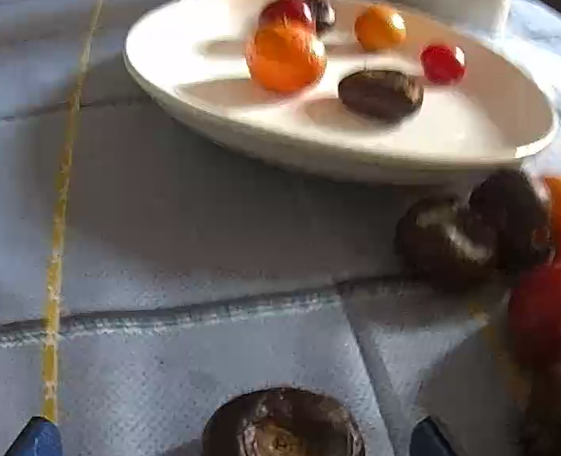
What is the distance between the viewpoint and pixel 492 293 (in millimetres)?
184

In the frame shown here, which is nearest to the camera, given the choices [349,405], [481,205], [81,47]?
[349,405]

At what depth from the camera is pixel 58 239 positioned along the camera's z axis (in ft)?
0.61

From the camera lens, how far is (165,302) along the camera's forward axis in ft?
0.55

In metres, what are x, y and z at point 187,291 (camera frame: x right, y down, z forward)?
(-0.033, 0.023, 0.172)

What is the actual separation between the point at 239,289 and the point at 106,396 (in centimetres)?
6.2

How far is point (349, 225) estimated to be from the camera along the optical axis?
0.677ft

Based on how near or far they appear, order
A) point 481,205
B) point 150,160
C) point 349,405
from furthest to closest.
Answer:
point 150,160
point 481,205
point 349,405

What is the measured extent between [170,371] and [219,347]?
18 mm

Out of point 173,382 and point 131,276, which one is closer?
point 173,382

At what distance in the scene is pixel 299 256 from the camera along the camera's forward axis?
190mm

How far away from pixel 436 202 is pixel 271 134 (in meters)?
0.07

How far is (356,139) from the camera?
9.63 inches

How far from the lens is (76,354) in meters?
0.15

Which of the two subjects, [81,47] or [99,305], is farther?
[81,47]

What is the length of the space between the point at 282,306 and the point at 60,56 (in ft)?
0.95

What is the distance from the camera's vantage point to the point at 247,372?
149 millimetres

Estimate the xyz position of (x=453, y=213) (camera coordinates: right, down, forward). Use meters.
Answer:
(0.069, -0.007, 0.184)

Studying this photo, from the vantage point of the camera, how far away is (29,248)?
0.596 feet

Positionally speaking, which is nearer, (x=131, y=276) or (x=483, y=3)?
(x=131, y=276)

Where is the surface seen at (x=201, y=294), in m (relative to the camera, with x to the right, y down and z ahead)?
(-0.029, 0.024, 0.171)

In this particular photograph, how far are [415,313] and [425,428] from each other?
7.5 cm

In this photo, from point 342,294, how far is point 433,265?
36 millimetres
